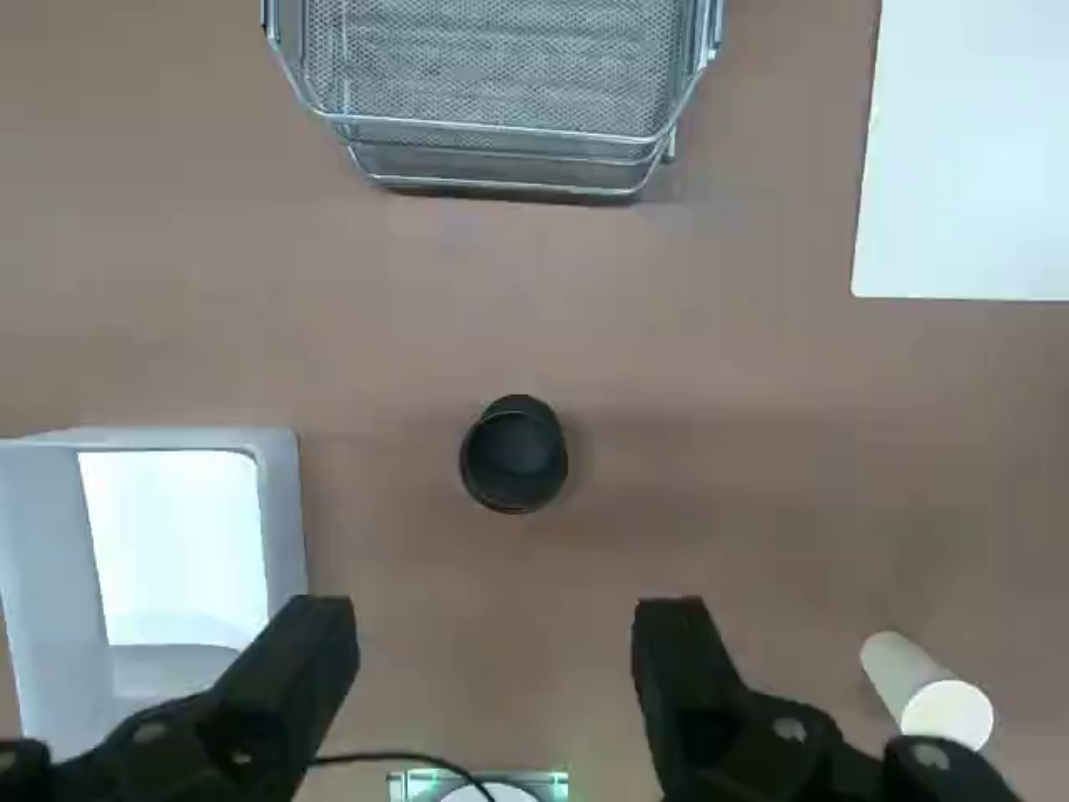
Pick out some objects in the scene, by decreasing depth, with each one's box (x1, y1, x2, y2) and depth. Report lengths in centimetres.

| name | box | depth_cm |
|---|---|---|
| white plastic bin | [0, 428, 307, 759] | 66.3 |
| black cup | [459, 394, 568, 515] | 63.1 |
| white board | [852, 0, 1069, 301] | 57.6 |
| white cylinder | [860, 632, 996, 750] | 55.3 |
| metal mesh basket | [262, 0, 722, 195] | 43.0 |

